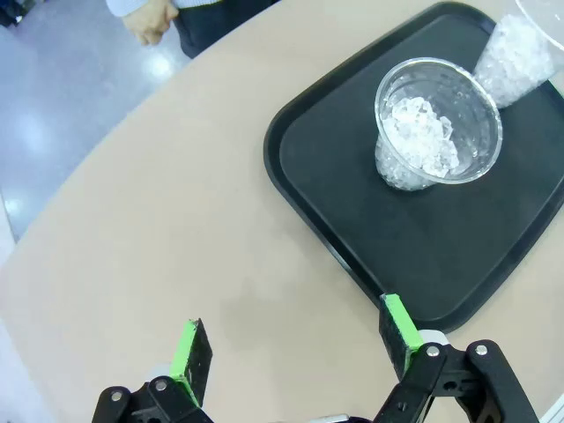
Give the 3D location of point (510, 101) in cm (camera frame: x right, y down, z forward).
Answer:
(23.3, -13.4, 25.9)

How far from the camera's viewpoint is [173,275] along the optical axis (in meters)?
0.316

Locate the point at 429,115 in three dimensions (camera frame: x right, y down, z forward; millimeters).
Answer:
(107, -87, 217)

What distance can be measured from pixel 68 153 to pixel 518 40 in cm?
179.2

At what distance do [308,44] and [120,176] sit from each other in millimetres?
266

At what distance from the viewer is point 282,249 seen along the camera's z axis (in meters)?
0.305

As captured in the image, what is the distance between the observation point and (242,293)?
306 millimetres

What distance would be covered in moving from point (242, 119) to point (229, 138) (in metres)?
0.025

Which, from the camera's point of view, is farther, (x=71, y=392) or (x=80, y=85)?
(x=80, y=85)

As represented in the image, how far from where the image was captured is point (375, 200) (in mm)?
298

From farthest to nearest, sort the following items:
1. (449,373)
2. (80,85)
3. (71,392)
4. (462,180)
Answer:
1. (80,85)
2. (71,392)
3. (462,180)
4. (449,373)

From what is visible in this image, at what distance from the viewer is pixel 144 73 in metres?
1.331

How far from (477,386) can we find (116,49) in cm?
193.6

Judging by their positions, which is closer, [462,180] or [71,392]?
[462,180]

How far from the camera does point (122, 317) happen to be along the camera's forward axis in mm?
318

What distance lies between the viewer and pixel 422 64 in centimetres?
18.7

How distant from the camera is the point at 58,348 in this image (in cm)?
32.4
